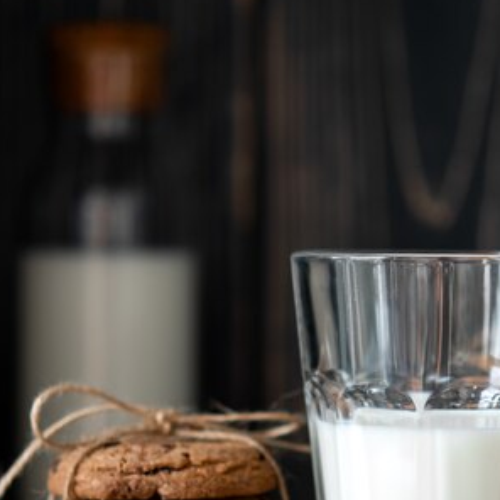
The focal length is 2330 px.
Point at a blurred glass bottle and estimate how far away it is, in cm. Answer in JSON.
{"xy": [105, 239], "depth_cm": 93.3}
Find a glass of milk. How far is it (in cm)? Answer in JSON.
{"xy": [441, 421], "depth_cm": 68.8}
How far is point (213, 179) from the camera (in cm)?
100.6
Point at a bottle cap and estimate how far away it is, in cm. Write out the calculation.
Position in the image: (108, 66)
Endpoints: (53, 66), (163, 66)
Size in the image = 163 - 53 = 110 px
Actual size ≈ 4.3 cm
Distance from the camera = focal length · actual size / size in the image = 2330 · 4.3 / 110 = 91.1 cm
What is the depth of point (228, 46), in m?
0.999
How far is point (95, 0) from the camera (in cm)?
99.6
